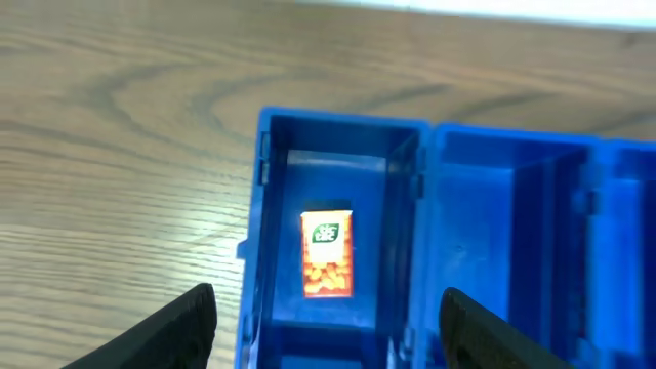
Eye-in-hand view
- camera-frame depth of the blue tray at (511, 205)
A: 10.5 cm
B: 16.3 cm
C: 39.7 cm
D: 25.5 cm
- D
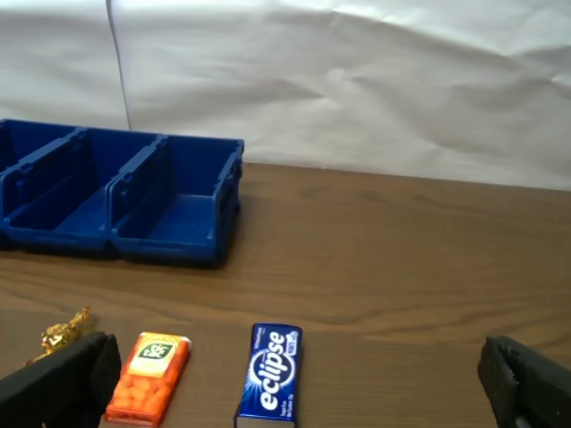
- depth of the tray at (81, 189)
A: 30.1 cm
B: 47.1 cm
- B
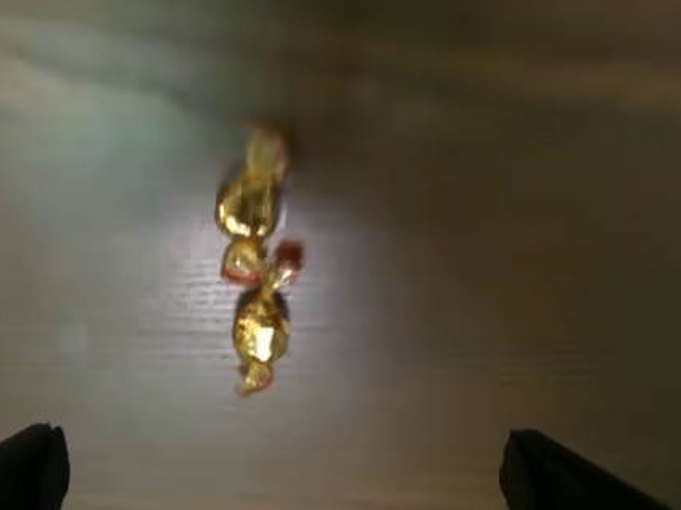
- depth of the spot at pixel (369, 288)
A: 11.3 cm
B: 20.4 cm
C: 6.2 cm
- B
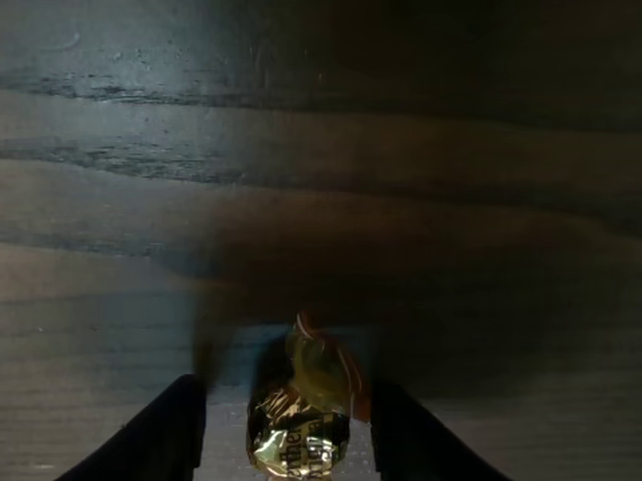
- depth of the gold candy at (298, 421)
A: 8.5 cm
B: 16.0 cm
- A
